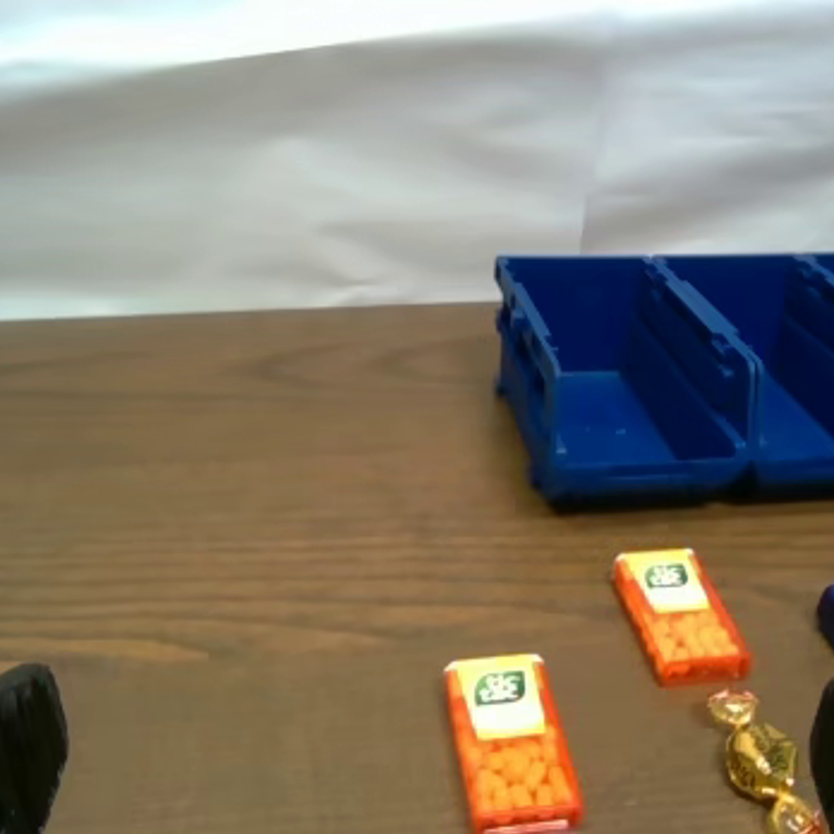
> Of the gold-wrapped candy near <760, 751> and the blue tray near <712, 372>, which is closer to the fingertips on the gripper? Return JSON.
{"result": "gold-wrapped candy"}
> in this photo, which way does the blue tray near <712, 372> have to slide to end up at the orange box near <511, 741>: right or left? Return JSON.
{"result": "left"}
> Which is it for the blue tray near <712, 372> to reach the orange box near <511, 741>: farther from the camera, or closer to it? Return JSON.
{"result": "closer"}
